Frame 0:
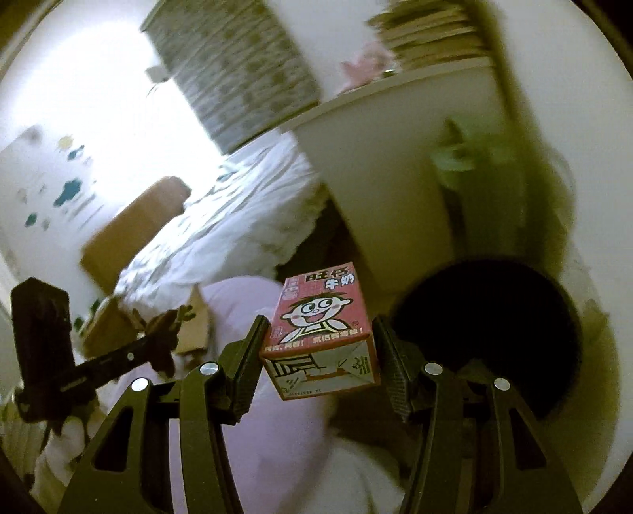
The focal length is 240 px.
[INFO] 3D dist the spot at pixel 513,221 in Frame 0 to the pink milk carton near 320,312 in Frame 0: 50.7 cm.
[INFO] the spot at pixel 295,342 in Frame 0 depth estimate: 10.0 cm.
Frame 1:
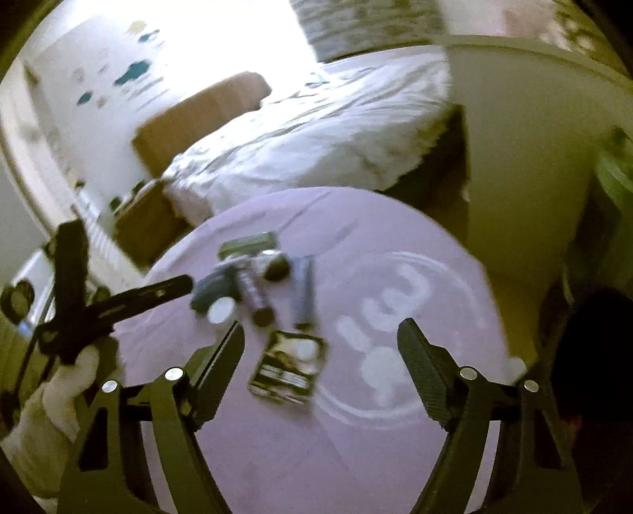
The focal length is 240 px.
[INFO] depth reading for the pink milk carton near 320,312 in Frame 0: 11.5 cm.
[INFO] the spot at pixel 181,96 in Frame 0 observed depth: 173.3 cm.
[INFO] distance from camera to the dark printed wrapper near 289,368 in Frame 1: 19.6 cm.
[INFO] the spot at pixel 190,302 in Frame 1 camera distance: 27.6 cm.
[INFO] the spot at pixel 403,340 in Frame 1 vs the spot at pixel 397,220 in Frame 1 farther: The spot at pixel 397,220 in Frame 1.
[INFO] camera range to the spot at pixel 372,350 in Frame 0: 9.6 cm.
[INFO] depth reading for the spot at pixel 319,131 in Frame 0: 58.9 cm.
